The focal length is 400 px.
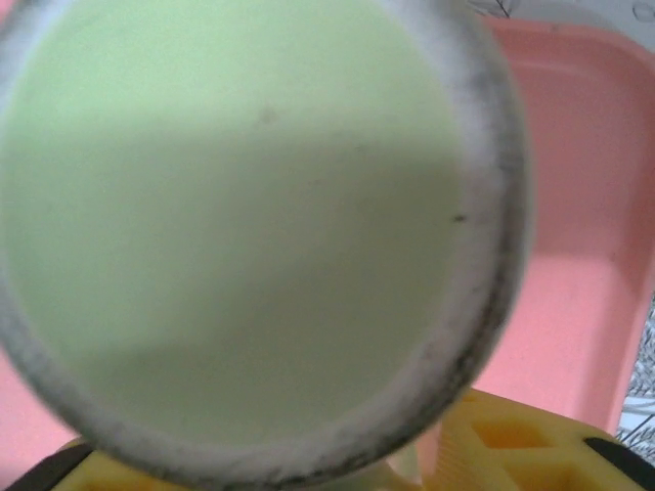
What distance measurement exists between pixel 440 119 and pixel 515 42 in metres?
0.10

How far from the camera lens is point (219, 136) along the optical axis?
0.05 metres

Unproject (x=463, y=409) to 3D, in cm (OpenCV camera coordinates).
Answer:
(2.4, 3.0, 7.3)

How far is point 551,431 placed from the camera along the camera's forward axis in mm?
66

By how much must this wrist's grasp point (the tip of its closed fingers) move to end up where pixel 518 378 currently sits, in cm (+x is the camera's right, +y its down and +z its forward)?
(6.3, 1.0, 4.2)

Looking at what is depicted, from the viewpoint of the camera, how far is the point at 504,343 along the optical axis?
5.34 inches

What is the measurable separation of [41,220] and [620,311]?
151 millimetres

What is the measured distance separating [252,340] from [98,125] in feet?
0.12

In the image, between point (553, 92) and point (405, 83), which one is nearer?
point (405, 83)

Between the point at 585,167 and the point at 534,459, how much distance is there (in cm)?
10.2

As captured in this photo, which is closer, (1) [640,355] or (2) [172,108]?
(2) [172,108]

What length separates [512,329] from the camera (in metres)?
0.14

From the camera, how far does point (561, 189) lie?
12.8 cm

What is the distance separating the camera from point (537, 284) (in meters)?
0.13

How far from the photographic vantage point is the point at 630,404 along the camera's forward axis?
133 mm

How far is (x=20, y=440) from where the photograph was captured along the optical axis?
0.17 meters

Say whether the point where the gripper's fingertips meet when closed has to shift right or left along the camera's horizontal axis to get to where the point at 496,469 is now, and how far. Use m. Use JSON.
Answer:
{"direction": "right", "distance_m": 0.022}

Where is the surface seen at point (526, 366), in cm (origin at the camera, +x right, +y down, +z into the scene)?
(6.7, 4.1, 13.5)

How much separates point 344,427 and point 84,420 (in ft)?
0.11

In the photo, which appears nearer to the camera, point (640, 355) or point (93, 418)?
point (93, 418)

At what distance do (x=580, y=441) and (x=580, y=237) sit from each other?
0.09 meters

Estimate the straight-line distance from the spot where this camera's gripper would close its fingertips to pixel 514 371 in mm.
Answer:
75

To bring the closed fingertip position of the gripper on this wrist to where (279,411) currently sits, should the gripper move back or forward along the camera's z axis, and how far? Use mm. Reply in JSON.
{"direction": "back", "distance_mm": 45}

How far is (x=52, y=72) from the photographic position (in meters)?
0.05

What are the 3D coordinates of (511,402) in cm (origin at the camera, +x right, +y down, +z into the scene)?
(3.4, 3.0, 7.5)
